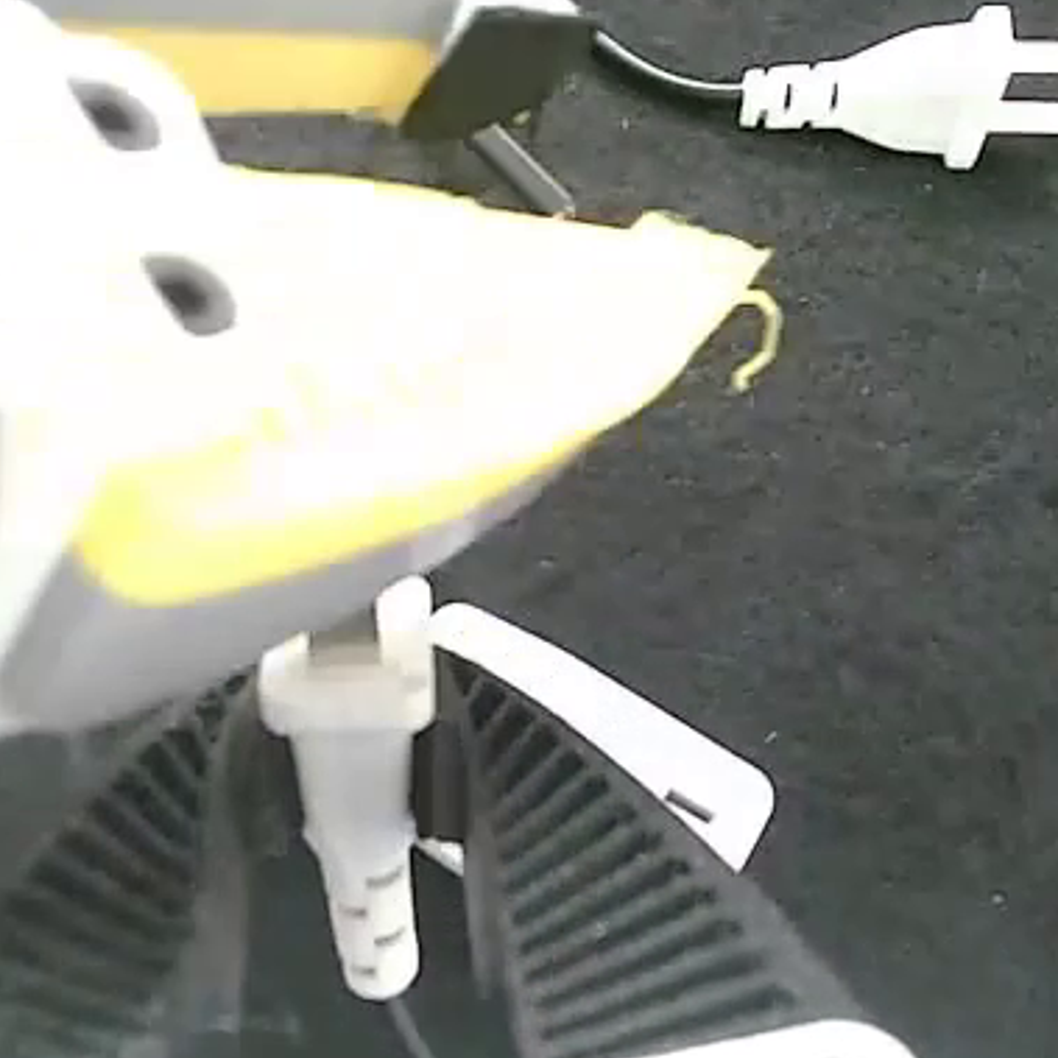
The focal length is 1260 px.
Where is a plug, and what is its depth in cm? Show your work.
Pixel: (919, 93)
Endpoints: (909, 32), (944, 161)
Apparent span = sqrt((944 - 909)^2 + (161 - 32)^2) = 134 px
Actual span ≈ 2.1 cm
Distance from the camera = focal length * actual span / apparent span = 1260 * 2.1 / 134 = 19.7 cm
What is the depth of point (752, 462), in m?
0.19
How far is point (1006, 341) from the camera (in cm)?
19.8
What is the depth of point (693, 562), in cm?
18.4
